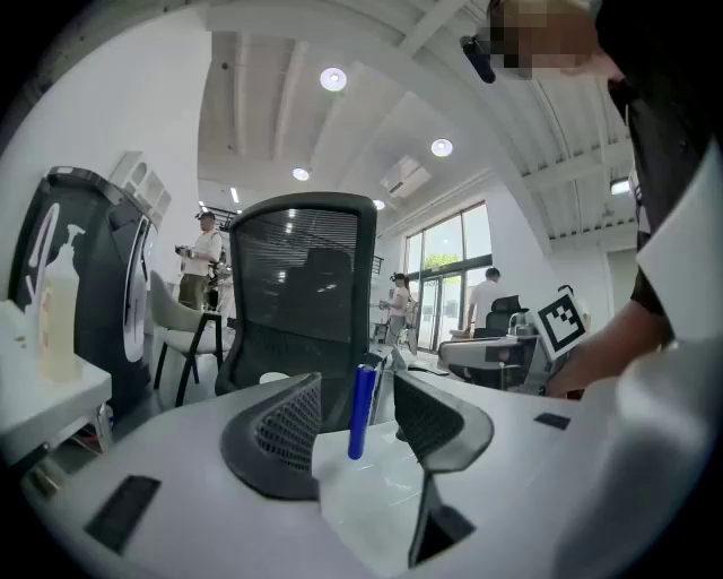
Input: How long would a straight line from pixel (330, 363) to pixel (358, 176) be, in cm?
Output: 605.4 cm
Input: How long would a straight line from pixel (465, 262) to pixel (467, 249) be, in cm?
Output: 39.6 cm
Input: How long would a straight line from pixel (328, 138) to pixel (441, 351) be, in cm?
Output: 584.5 cm
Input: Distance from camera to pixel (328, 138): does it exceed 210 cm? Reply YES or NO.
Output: YES
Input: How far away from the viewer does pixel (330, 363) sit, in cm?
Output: 40.2 cm
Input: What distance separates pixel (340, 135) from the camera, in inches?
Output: 148.4 in
